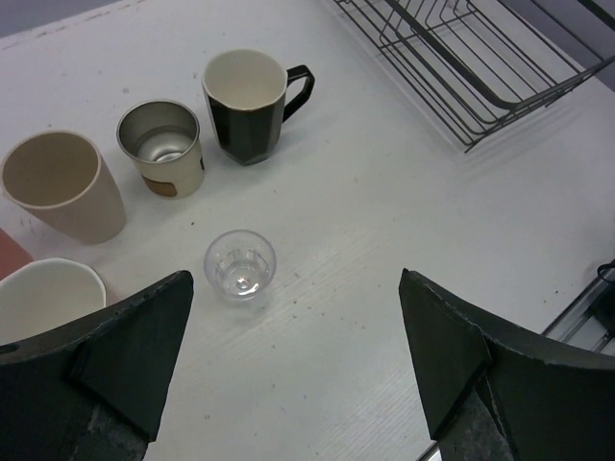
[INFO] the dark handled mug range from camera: 37.8 cm
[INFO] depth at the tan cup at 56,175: 34.6 cm
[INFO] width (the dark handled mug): 8.9 cm
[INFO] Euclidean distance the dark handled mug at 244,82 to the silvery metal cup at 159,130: 10.9 cm
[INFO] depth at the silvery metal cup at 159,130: 40.4 cm
